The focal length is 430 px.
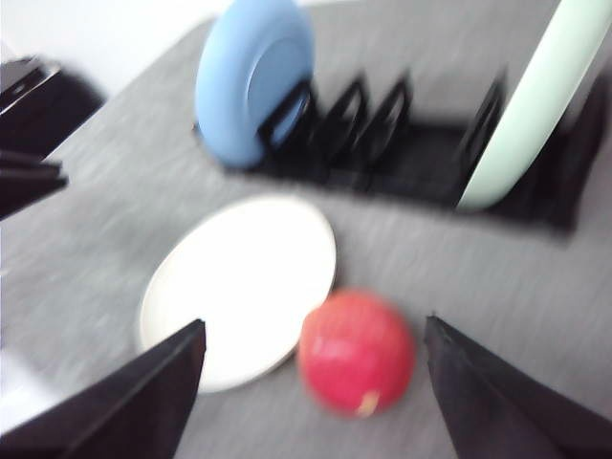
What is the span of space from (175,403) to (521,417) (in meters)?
0.074

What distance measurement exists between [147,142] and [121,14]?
0.637 m

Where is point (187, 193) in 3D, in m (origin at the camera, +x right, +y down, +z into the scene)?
(-0.163, -0.045, 0.558)

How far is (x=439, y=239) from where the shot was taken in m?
0.369

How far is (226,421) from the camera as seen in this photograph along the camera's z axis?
0.341 metres

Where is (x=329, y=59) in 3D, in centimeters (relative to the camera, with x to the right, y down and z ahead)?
(2.2, -24.5, 63.0)

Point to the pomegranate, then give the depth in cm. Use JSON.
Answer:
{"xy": [356, 351], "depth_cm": 26.1}

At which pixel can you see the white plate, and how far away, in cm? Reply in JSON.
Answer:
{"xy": [240, 283], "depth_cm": 42.6}

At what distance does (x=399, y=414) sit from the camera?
29.4 centimetres

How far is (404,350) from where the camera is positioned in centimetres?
27.4

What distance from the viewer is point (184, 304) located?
434mm

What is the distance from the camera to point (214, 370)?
0.362 metres

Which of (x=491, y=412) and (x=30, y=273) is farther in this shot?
(x=30, y=273)

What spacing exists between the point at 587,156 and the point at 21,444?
36.2 cm

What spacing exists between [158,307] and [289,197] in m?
0.177

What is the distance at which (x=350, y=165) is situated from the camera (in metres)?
0.444

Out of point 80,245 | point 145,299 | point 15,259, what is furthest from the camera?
point 15,259

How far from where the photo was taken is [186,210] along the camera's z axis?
1.756 feet

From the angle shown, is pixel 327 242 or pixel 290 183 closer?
pixel 327 242
